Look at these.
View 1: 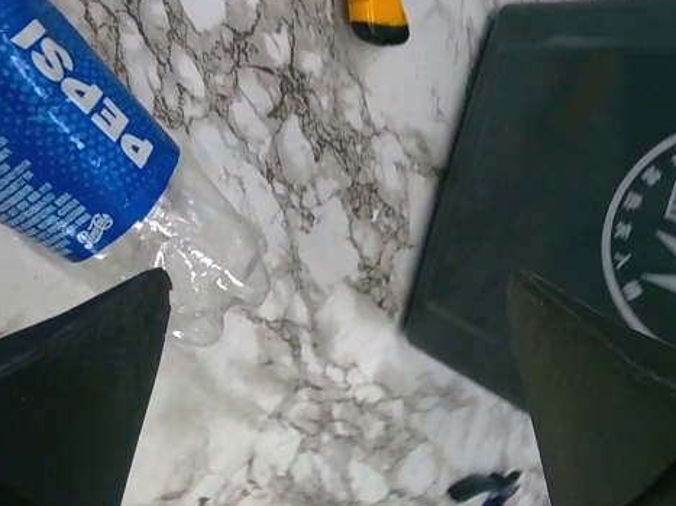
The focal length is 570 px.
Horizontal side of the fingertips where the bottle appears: left
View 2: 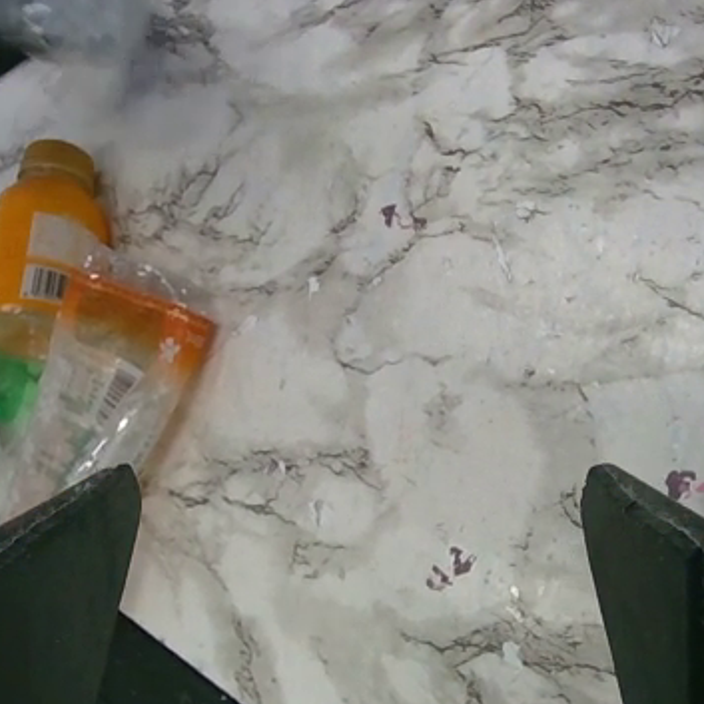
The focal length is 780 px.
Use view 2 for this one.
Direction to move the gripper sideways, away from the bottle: right.
